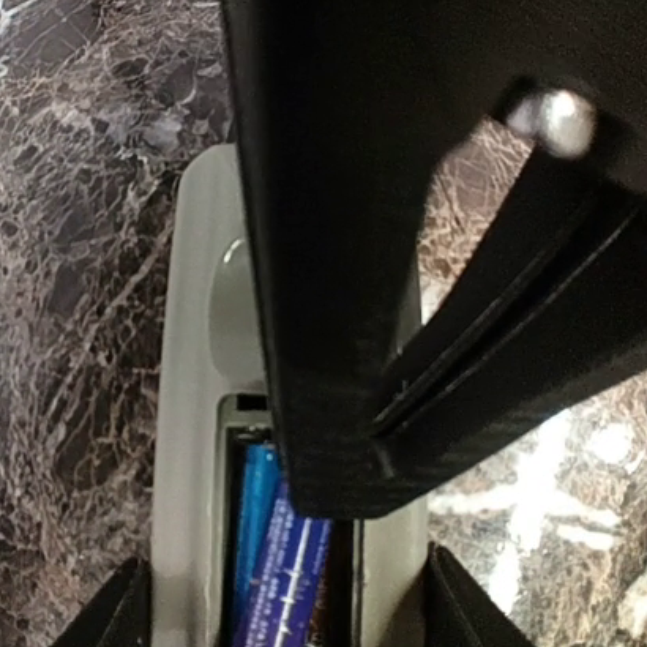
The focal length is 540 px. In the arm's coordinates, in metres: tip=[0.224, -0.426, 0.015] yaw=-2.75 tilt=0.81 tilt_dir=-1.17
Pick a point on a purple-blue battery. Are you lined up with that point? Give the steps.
Purple-blue battery: pixel (272, 633)
Spot straight below the gripper: (286, 579)
Error right in the picture ≈ -0.003 m
Error up in the picture ≈ -0.006 m
Picture right, in the arm's axes = (cos(yaw), sin(yaw)) = (cos(-2.75), sin(-2.75)) = (-0.924, -0.382)
Picture up, in the arm's axes = (-sin(yaw), cos(yaw)) = (0.382, -0.924)
Move = error right · picture right + error up · picture up = -0.003 · (-0.924, -0.382) + (-0.006) · (0.382, -0.924) = (0.000, 0.007) m
New position = tip + move = (0.224, -0.426) + (0.000, 0.007) = (0.224, -0.419) m
Distance to move = √(0.000² + 0.007²) = 0.007 m
Lined up (within 0.02 m)? 0.007 < 0.02, so yes
